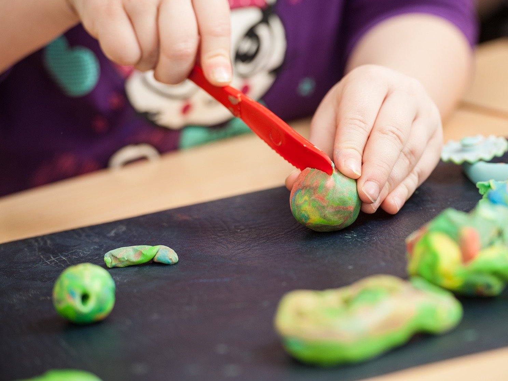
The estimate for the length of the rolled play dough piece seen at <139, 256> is 3 centimeters.
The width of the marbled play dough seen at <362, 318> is 3 centimeters.
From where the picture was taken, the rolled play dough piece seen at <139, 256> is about 40 centimeters away.
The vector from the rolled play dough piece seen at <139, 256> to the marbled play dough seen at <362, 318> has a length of 13 centimeters.
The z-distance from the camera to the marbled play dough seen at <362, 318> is 31 centimeters.
